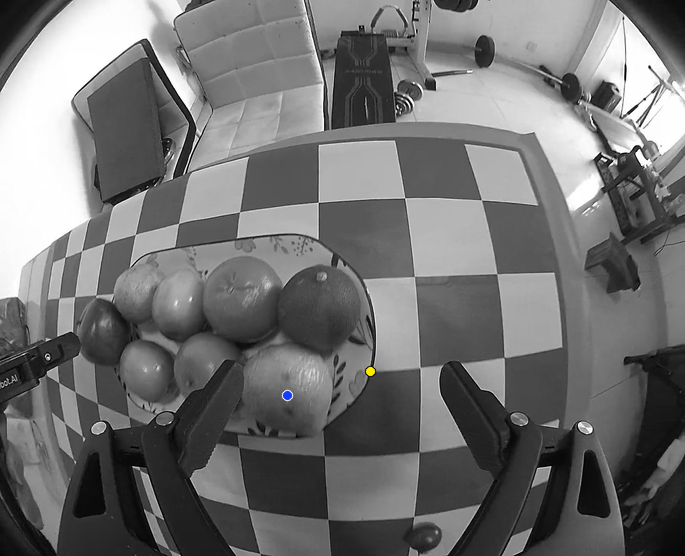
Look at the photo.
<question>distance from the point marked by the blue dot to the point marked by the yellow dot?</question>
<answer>6.1 centimeters</answer>
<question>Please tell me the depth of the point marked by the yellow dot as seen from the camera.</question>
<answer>17.5 centimeters</answer>
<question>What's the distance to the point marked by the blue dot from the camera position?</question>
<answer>14.3 centimeters</answer>
